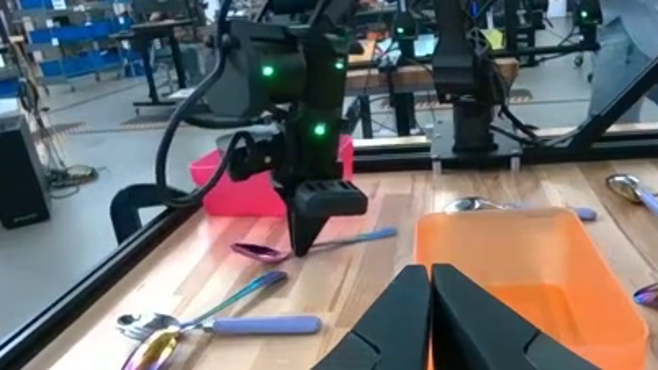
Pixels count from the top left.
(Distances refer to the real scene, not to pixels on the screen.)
**How far from the spot at (69,256) is the spot at (547,246)?**
Around 2.81 metres.

**How far from the spot at (40,38) is the spot at (41,197)?**
Around 2.12 metres.

**How far from the spot at (303,349) is the spot at (264,333)?**
Around 0.04 metres.

**Seen from the camera, which is farther off, the spot at (547,246) or the spot at (69,256)?**
The spot at (69,256).

**Guess how far the spot at (303,349) is from the lens.**
Around 0.40 metres.

**I wonder if the spot at (264,333) is further away from the camera than the spot at (40,38).**
No.

